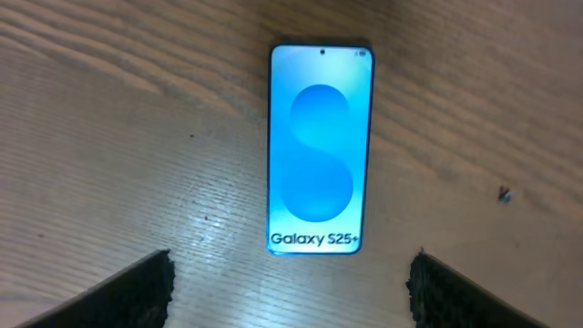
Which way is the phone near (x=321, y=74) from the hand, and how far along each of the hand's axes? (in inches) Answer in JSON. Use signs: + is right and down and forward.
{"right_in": 1, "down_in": -1, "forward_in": 6}
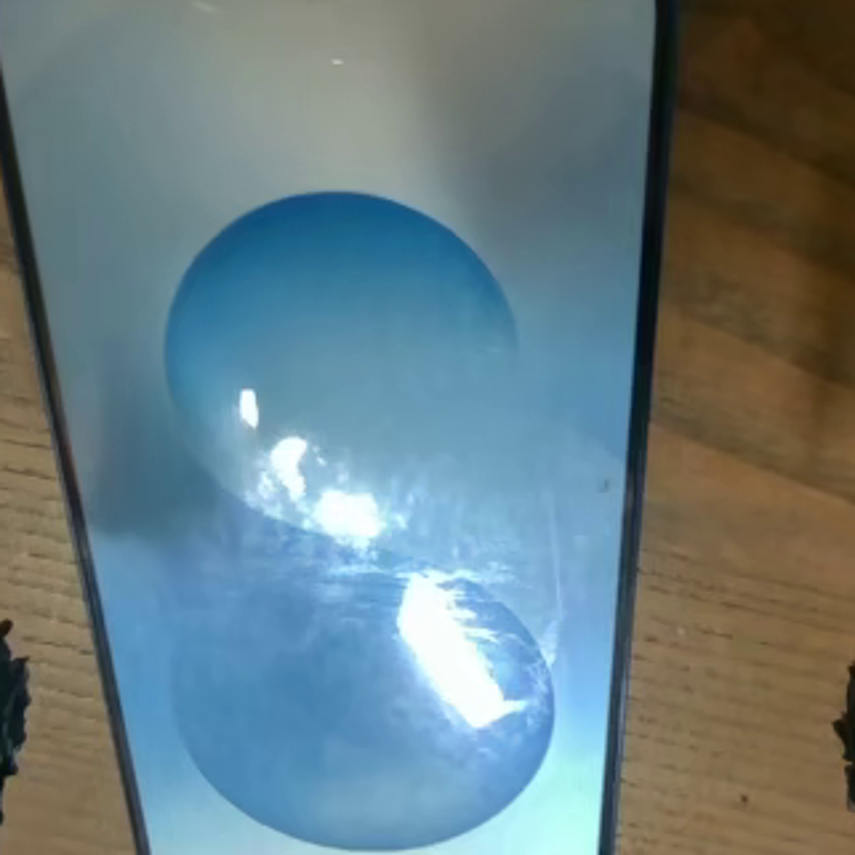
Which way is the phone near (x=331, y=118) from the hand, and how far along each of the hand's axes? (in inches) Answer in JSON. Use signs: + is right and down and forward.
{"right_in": 0, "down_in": -2, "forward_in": 1}
